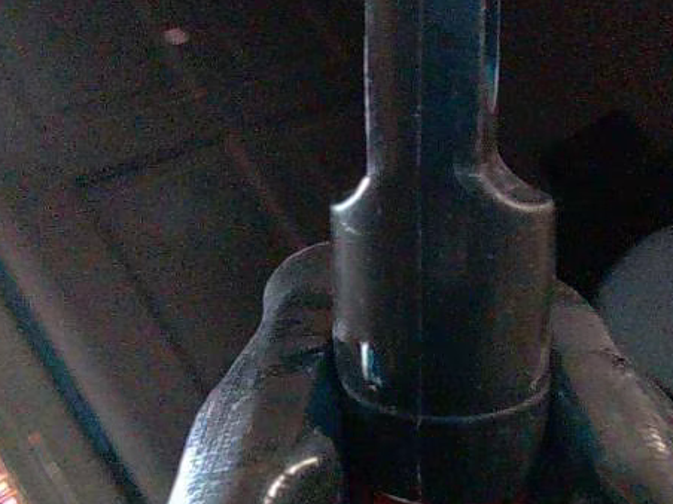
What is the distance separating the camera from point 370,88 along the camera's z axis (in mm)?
61

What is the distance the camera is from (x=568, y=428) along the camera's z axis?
2.33 inches

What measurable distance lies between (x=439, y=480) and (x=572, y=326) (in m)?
0.02

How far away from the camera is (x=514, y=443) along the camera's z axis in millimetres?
61

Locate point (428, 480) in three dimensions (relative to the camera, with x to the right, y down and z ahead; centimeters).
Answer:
(0.9, 2.4, 6.2)

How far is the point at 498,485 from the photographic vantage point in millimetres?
62

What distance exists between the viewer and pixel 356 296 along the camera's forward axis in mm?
62

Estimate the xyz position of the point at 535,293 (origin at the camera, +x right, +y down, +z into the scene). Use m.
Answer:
(0.020, 0.004, 0.059)

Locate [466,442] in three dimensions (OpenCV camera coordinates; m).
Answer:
(0.013, 0.019, 0.060)

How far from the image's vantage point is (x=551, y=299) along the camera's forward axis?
2.42 inches

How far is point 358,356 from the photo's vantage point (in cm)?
6.3

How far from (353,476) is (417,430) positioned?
0.038ft

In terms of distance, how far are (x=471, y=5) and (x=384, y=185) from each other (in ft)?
0.06

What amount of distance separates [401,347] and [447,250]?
0.01 meters

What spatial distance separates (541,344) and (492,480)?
0.01m

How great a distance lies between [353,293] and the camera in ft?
0.20

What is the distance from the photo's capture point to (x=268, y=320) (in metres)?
0.07

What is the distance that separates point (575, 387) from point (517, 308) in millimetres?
11
